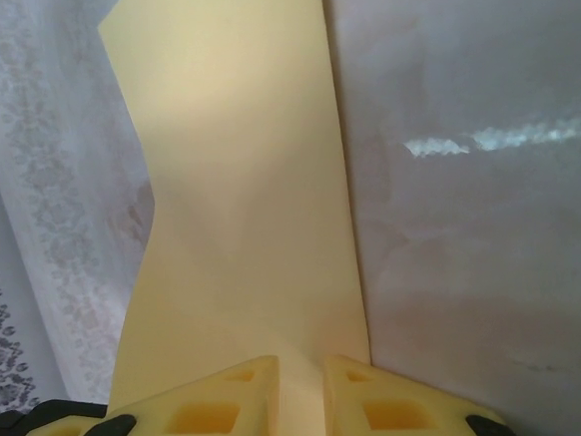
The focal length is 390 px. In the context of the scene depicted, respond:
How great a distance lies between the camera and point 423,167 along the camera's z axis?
0.204 feet

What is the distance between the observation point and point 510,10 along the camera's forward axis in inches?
1.90

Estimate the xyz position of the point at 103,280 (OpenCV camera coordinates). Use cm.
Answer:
(-11.2, 3.8, 23.6)

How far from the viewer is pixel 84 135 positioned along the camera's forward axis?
189mm

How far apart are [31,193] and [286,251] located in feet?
1.109

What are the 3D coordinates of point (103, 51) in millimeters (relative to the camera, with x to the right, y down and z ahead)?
(-69, -61, 147)

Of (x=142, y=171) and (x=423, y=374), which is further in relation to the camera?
(x=142, y=171)

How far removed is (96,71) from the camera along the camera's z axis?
0.515 feet

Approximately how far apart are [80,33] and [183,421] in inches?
6.16

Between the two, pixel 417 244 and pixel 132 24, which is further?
pixel 132 24

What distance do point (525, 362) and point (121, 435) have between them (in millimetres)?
63

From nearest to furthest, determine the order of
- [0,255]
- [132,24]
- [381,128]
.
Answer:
[381,128]
[132,24]
[0,255]

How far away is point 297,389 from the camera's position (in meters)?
0.102

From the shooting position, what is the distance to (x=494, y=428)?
58mm

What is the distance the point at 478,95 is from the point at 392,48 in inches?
0.62

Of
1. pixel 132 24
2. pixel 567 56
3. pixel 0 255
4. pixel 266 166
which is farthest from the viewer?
pixel 0 255

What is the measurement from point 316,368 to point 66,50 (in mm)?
174

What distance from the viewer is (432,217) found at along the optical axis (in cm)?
6.3

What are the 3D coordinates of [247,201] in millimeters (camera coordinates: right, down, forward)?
(-11, -4, 101)

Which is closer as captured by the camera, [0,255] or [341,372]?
[341,372]

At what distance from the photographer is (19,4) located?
0.701 ft

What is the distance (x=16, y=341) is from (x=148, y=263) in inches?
21.98

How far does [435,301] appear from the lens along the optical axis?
2.62 inches
